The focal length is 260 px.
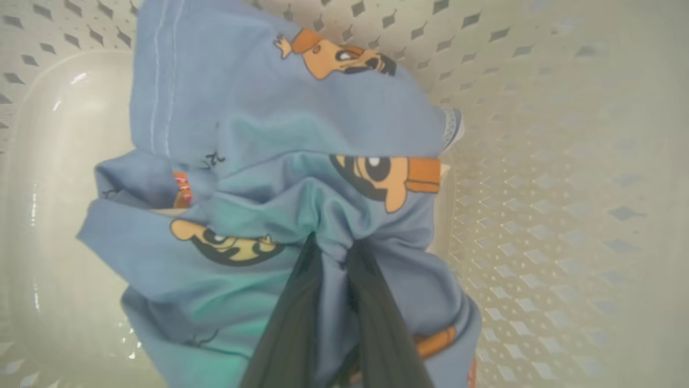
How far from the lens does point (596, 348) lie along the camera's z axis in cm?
9.4

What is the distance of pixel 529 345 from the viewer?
4.59 inches

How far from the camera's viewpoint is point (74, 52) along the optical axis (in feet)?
0.319

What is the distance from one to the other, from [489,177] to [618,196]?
0.055 metres

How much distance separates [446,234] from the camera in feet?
0.533

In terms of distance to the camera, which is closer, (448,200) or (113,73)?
(113,73)

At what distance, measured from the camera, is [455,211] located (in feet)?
0.529

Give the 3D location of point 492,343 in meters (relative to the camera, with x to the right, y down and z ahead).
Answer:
(0.076, 0.079, 0.133)

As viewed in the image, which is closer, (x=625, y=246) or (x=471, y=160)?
(x=625, y=246)

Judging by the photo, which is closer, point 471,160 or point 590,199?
point 590,199

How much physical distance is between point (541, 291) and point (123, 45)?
8.26 inches

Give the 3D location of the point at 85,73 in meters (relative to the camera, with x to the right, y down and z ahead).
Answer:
(-0.114, -0.051, 0.108)

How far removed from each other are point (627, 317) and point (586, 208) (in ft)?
0.134

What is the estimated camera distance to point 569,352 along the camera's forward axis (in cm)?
10.2

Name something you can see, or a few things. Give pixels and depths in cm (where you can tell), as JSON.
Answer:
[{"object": "clothes", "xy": [258, 107]}, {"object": "basket", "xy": [538, 161], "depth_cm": 11.3}]

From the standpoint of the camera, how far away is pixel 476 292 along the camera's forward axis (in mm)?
147

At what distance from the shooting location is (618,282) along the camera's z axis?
0.299 ft
